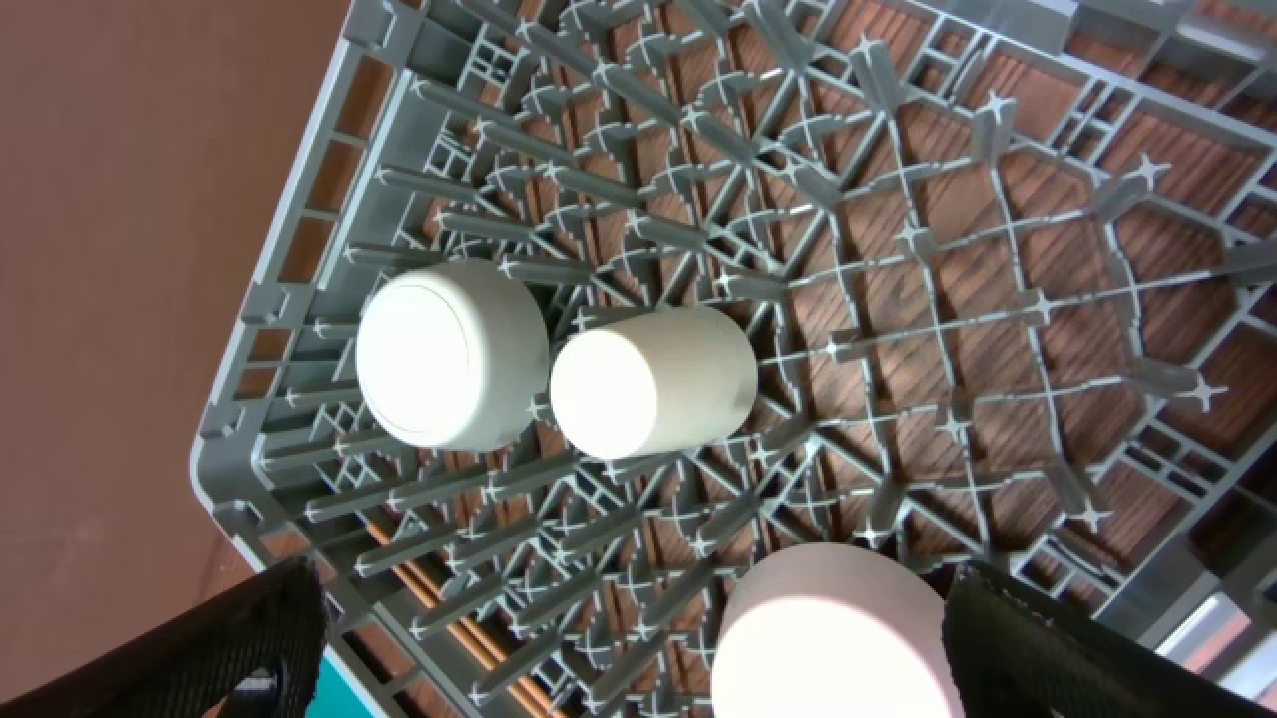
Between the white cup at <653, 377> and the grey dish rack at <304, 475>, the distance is 36 cm.
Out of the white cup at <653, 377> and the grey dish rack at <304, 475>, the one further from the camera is the grey dish rack.
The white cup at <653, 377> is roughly 6 cm across.
